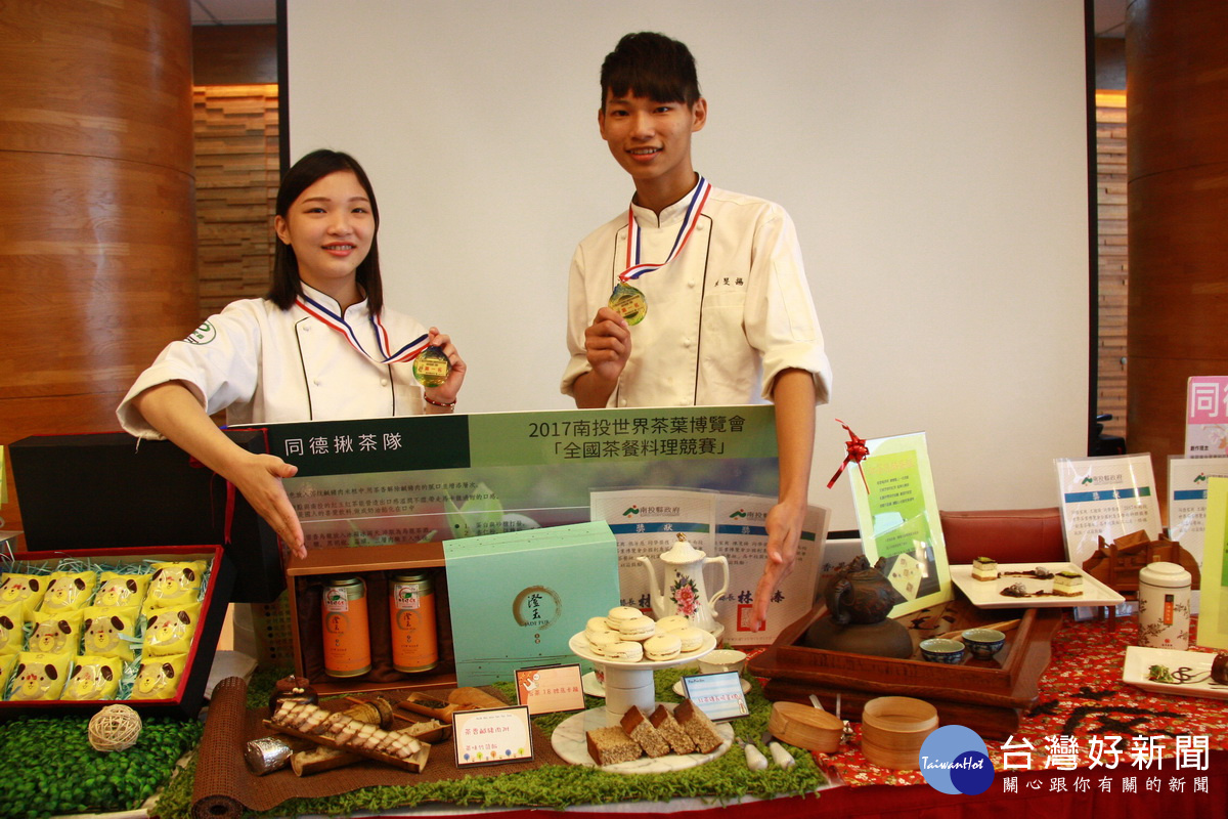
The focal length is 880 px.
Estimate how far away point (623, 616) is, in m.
1.181
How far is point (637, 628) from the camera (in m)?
1.153
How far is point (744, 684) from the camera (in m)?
1.307
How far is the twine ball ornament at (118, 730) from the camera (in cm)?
110.3
